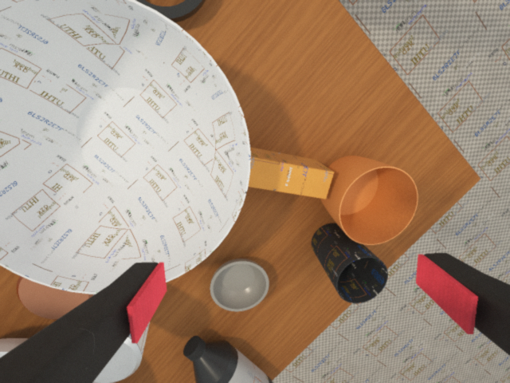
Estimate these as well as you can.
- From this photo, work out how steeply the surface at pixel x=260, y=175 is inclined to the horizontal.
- 0 degrees
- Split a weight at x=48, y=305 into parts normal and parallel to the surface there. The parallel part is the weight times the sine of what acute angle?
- 0 degrees
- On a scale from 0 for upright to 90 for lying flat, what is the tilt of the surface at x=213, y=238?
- 4 degrees
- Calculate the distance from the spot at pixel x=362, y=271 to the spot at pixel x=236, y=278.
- 0.174 metres
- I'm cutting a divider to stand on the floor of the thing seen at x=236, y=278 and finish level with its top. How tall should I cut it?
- 0.022 metres
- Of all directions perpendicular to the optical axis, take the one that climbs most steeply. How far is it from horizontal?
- 21 degrees
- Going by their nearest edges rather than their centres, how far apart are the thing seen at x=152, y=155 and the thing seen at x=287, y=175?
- 0.015 metres
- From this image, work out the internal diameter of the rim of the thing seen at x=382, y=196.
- 0.095 metres
